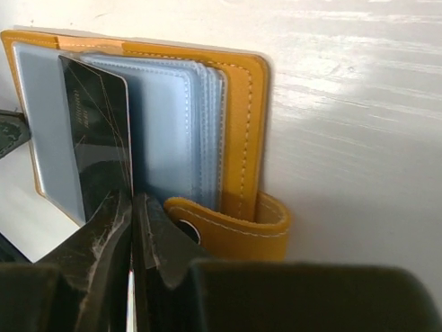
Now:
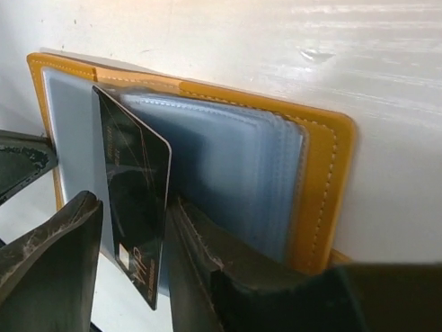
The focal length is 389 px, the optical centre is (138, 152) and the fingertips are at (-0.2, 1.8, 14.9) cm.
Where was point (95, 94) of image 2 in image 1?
[59, 60]
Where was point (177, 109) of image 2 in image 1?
[123, 69]
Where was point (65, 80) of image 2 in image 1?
[33, 52]
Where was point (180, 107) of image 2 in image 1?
[124, 67]
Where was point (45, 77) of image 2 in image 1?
[16, 52]
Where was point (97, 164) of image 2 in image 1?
[65, 133]
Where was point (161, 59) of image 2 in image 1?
[111, 22]
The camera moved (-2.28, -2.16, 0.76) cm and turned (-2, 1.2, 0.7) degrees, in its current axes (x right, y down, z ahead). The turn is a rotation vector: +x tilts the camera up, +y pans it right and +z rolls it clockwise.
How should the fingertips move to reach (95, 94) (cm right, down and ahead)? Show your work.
Match in image 1: (59, 60)
Lens distortion: small
Corrected for the turn = (59, 60) rotated by (2, -1.2, -0.7) degrees = (49, 46)
Shift in y = 46 − 94 = -48 px
Pixels from centre = 46 − 152 = -106 px
Depth = (focal length × move down − pixels from centre × move ahead) ÷ shift = (389 × (-2.16) − (-106) × 0.76) ÷ (-48) = (-840.24 − (-80.56)) ÷ (-48) = -759.68 ÷ (-48) = 15.8 cm
Right of the camera = (x − centre x) × depth ÷ focal length = (95 − 138) × 15.8 ÷ 389 = -1.7 cm
Down from the camera = (y − centre y) × depth ÷ focal length = (94 − 152) × 15.8 ÷ 389 = -2.4 cm
From the fingertips = (right, down, depth) − fingertips = (-1.7, -2.4, 15.8) − (-0.2, 1.8, 14.9) = (-1.5, -4.2, 0.9) cm
Would the fingertips close on that exact spot? no
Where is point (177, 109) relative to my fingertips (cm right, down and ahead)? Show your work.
Match in image 1: (123, 69)
Lens distortion: small
Corrected for the turn = (123, 69) rotated by (2, -1.2, -0.7) degrees = (114, 55)
Shift in x = 114 − 177 = -63 px
Pixels from centre = 114 − 138 = -24 px
Depth = (focal length × move right − pixels from centre × move ahead) ÷ shift = (389 × (-2.28) − (-24) × 0.76) ÷ (-63) = (-886.92 − (-18.24)) ÷ (-63) = -868.68 ÷ (-63) = 13.8 cm
Right of the camera = (x − centre x) × depth ÷ focal length = (177 − 138) × 13.8 ÷ 389 = 1.4 cm
Down from the camera = (y − centre y) × depth ÷ focal length = (109 − 152) × 13.8 ÷ 389 = -1.5 cm
From the fingertips = (right, down, depth) − fingertips = (1.4, -1.5, 13.8) − (-0.2, 1.8, 14.9) = (1.6, -3.3, -1.1) cm
Would the fingertips close on that exact spot? no
